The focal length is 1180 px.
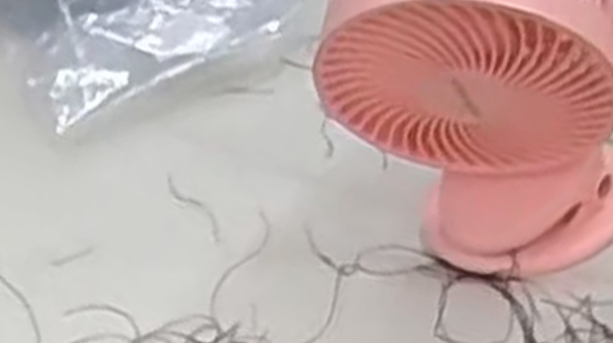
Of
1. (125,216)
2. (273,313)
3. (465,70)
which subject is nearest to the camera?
(465,70)

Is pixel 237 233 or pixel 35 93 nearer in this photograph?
pixel 237 233

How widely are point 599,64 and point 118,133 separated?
32.5 centimetres

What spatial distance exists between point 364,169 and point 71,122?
182mm

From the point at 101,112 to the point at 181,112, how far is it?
0.047 metres

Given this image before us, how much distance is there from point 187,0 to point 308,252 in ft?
0.752

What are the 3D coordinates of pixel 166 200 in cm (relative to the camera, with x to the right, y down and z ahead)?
(-7.8, 1.7, 67.7)

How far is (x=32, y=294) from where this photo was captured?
0.627 metres

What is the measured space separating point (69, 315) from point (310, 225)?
5.22 inches

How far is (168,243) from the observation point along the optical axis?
2.128 ft

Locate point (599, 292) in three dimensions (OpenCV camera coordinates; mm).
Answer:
(140, 58, 554)

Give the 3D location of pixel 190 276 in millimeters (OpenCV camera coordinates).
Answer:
(-60, 55, 624)

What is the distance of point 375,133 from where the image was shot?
57.1 cm

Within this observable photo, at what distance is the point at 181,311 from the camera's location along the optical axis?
1.985ft

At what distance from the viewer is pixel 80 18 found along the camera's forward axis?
756 millimetres

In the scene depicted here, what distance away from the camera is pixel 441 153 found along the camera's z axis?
1.916 ft

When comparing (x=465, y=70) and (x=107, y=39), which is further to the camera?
(x=107, y=39)

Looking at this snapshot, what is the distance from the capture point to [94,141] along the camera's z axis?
27.97 inches

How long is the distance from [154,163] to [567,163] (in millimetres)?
251

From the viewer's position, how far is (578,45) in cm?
48.5

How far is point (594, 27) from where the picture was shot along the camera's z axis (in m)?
0.481

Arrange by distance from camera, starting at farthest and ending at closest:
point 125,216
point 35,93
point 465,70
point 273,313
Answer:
point 35,93, point 125,216, point 273,313, point 465,70

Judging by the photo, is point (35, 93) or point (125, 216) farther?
point (35, 93)
